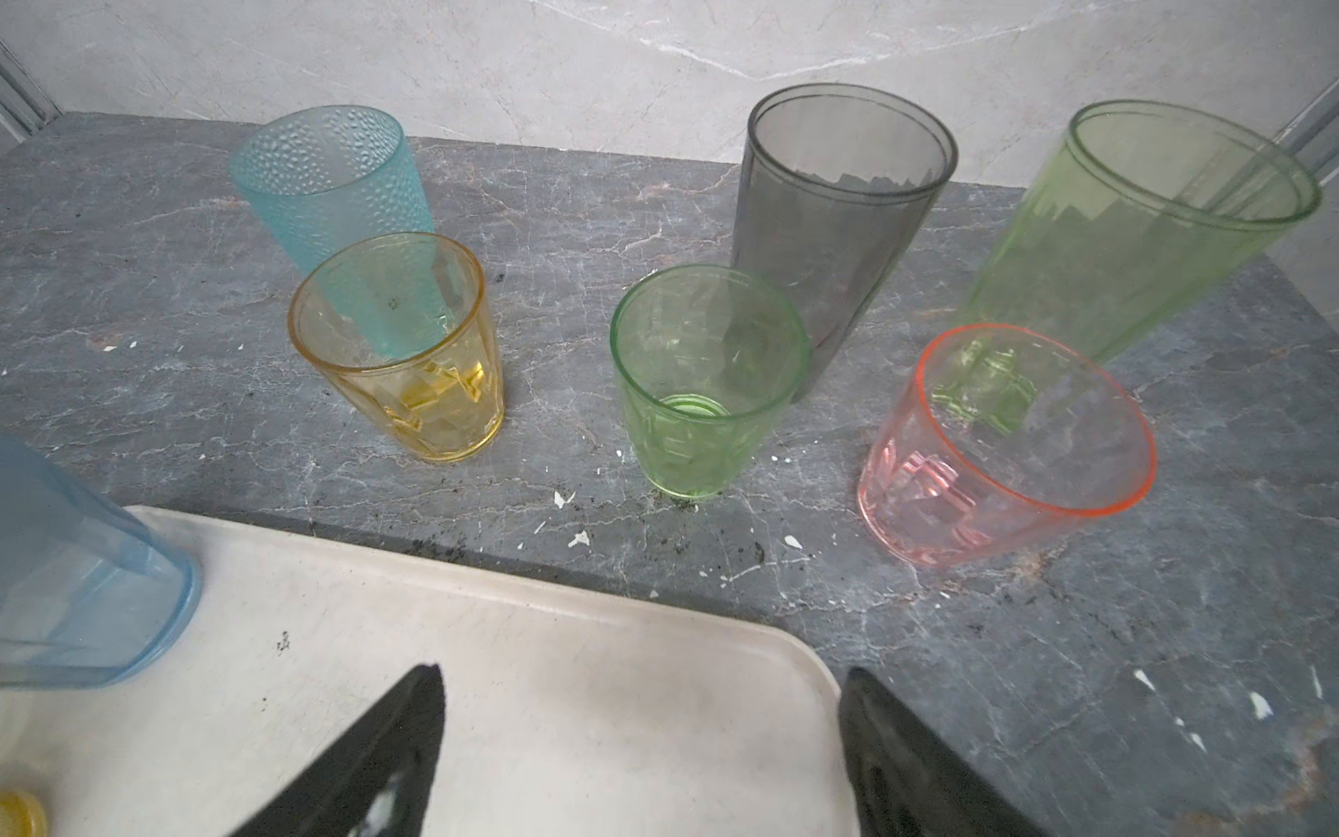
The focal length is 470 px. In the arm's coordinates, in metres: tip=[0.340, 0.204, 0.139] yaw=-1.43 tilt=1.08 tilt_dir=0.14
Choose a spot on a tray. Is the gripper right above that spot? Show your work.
Tray: at (634, 716)
Where the gripper would land: (634, 730)
Error right in the picture ≈ 0.001 m
Error up in the picture ≈ 0.005 m
Picture right, in the arm's axes = (cos(yaw), sin(yaw)) = (cos(-1.43), sin(-1.43)) = (0.140, -0.990)
Picture up, in the arm's axes = (-sin(yaw), cos(yaw)) = (0.990, 0.140)
Move = error right × picture right + error up × picture up = 0.001 × (0.140, -0.990) + 0.005 × (0.990, 0.140) = (0.005, 0.000) m
Target = tip + move = (0.340, 0.204) + (0.005, 0.000) = (0.345, 0.204) m
Length of the move = √(0.005² + 0.000²) = 0.005 m
Lined up (within 0.02 m)? 0.005 < 0.02, so yes
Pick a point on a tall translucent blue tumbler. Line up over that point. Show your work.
Tall translucent blue tumbler: at (100, 588)
Where the gripper would land: (634, 730)
Error right in the picture ≈ -0.206 m
Error up in the picture ≈ 0.041 m
Picture right, in the arm's axes = (cos(yaw), sin(yaw)) = (cos(-1.43), sin(-1.43)) = (0.140, -0.990)
Picture up, in the arm's axes = (-sin(yaw), cos(yaw)) = (0.990, 0.140)
Move = error right × picture right + error up × picture up = -0.206 × (0.140, -0.990) + 0.041 × (0.990, 0.140) = (0.012, 0.210) m
Target = tip + move = (0.340, 0.204) + (0.012, 0.210) = (0.352, 0.414) m
Length of the move = √(0.012² + 0.210²) = 0.210 m
Lined up before the move (within 0.02 m)? 0.210 ≥ 0.02, so no
